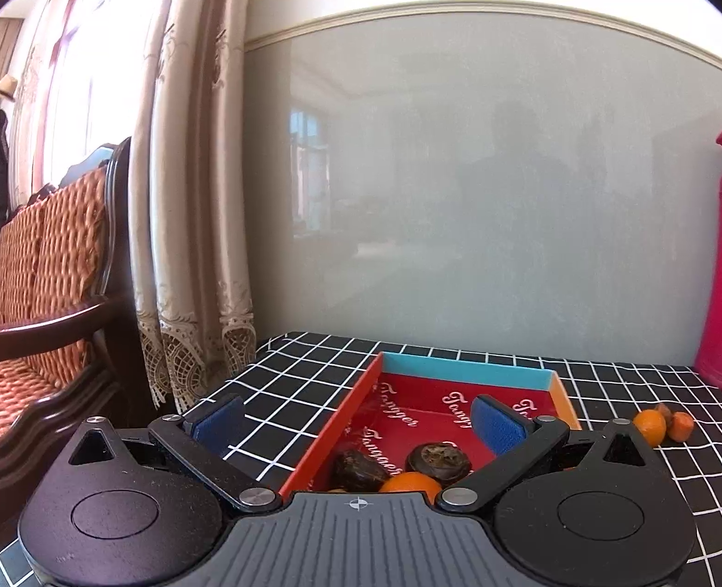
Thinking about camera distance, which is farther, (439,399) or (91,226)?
(91,226)

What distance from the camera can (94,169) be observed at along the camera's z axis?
56.5cm

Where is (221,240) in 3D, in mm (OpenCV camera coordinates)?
(-222, -87, 519)

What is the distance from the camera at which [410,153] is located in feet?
1.56

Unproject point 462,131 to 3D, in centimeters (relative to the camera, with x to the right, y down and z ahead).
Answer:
(14.6, -23.4, 44.4)

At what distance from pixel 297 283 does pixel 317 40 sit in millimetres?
437

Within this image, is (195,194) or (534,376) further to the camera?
(195,194)

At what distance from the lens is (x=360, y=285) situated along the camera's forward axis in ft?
1.79

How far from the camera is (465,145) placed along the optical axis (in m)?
0.45

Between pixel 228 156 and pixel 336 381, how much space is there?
15.06 inches

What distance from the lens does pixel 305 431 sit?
0.948ft

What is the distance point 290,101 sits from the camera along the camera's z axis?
51.9 cm

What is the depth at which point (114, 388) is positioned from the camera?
529 mm

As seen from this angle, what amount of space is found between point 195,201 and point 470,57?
0.48 m

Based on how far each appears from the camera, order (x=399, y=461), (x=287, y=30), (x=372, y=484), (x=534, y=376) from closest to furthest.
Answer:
(x=372, y=484) → (x=399, y=461) → (x=534, y=376) → (x=287, y=30)

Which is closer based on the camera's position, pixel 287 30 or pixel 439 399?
pixel 439 399

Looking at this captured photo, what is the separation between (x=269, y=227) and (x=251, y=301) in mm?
131

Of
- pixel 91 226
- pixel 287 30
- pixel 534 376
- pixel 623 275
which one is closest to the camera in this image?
pixel 534 376

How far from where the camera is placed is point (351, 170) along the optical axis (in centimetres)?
51.2

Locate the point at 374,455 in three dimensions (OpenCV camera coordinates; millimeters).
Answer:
(11, 129, 255)

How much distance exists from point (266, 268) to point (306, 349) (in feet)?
0.64

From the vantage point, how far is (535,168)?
421mm

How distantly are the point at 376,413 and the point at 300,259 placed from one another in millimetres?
333
